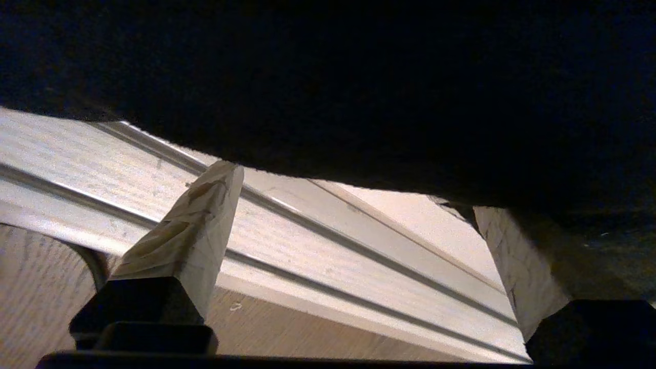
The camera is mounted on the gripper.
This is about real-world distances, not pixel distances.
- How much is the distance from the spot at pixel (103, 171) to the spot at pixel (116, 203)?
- 2 centimeters
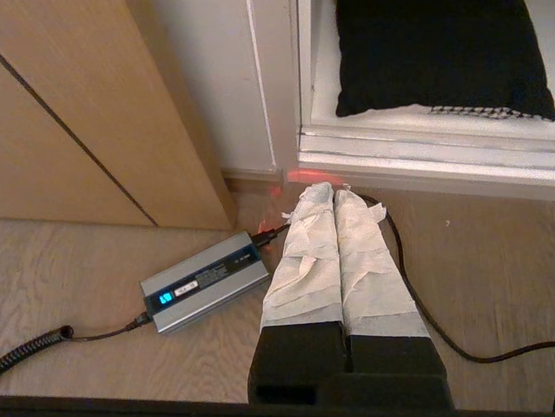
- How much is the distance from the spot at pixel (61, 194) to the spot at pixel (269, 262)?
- 40 centimeters
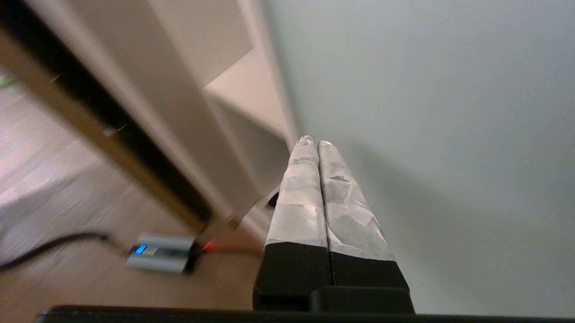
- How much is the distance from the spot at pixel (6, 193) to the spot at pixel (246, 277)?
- 133 centimeters
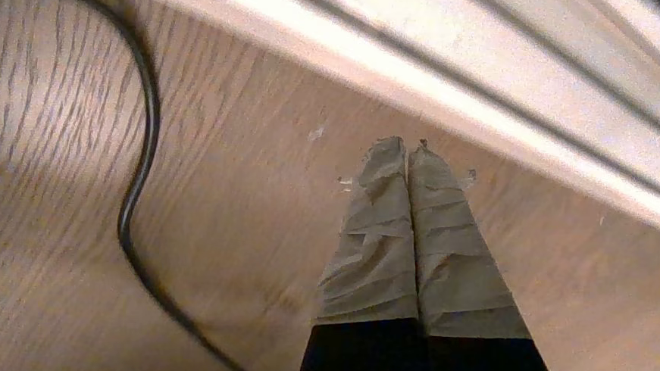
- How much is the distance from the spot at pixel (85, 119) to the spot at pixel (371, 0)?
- 21 centimeters
